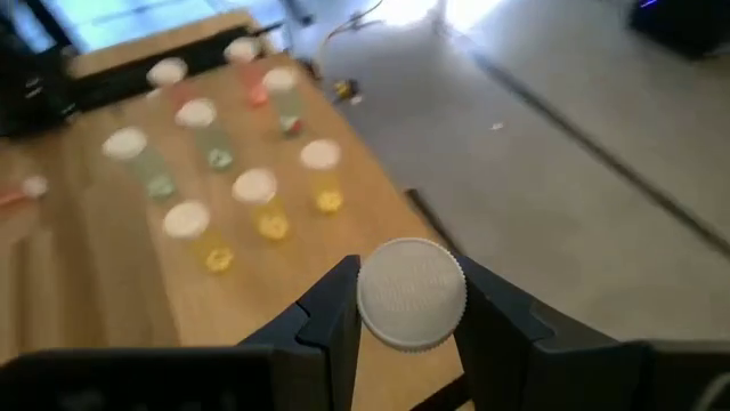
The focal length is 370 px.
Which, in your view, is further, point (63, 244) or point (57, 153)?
point (57, 153)

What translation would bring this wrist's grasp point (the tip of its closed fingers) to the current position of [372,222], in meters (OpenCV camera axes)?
(-0.010, -0.005, 0.193)

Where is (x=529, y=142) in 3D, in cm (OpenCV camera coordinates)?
(73.6, -29.6, 171.9)

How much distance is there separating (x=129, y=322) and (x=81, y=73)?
1.705ft

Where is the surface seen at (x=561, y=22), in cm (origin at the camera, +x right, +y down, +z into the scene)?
(119.5, -115.4, 230.6)

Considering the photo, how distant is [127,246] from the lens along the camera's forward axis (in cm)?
46.4

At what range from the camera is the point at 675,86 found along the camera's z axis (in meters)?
1.92

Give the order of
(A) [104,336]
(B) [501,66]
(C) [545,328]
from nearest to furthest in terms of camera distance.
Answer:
(C) [545,328] < (A) [104,336] < (B) [501,66]

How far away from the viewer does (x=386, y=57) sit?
2142 mm

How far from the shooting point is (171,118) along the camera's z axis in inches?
14.91

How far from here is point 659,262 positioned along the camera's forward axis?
1.35 m

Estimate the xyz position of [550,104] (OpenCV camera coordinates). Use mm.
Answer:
(907, -514, 1869)

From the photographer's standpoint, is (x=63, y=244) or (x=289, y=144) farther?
(x=63, y=244)

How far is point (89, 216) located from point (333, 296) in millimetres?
555

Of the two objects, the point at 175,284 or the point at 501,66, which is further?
the point at 501,66

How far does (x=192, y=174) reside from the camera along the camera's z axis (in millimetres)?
337

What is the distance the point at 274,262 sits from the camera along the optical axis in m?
0.28

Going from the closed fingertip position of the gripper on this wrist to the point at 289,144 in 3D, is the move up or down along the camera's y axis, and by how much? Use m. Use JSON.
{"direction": "up", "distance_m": 0.077}

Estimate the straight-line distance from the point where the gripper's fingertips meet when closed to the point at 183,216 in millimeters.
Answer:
182

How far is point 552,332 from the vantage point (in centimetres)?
6.1

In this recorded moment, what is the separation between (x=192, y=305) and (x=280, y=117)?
18.4 centimetres

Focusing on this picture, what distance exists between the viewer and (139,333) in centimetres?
40.0

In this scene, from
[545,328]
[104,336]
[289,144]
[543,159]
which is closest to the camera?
[545,328]

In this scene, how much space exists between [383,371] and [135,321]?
32.2 centimetres

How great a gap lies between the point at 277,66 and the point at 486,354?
0.42 meters

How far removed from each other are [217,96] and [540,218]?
137.5 cm

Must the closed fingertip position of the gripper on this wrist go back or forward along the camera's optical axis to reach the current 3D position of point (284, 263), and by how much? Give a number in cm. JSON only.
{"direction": "forward", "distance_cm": 17.5}
